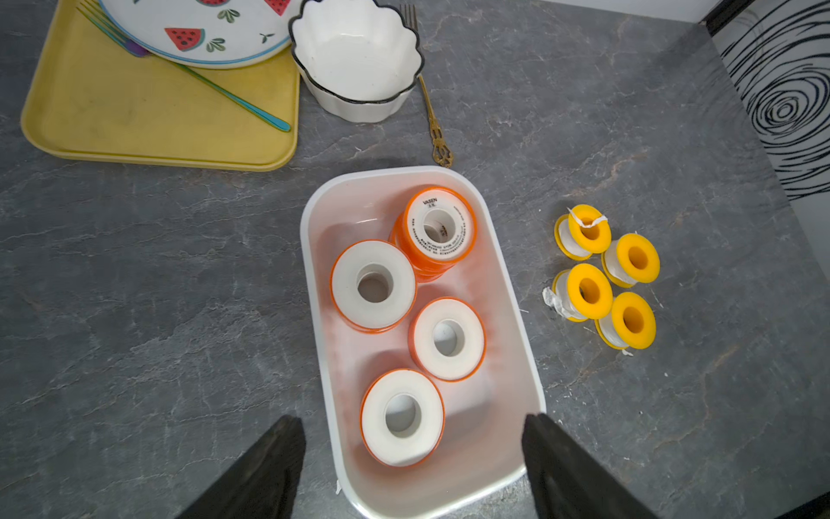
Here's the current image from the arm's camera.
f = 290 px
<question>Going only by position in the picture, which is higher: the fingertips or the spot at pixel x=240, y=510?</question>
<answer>The fingertips are higher in the picture.</answer>
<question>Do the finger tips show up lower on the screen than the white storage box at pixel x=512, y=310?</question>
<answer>Yes.</answer>
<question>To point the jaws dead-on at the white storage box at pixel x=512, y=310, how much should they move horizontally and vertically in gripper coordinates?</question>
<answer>It's 8.5 centimeters right and 5.7 centimeters down in the gripper's frame.</answer>
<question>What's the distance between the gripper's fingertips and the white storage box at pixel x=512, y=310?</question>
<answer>Distance is 17.3 centimeters.</answer>
